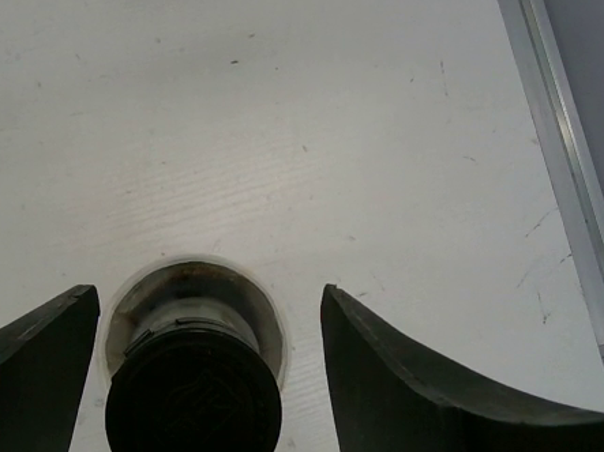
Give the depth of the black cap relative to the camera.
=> Roughly 9.5 centimetres
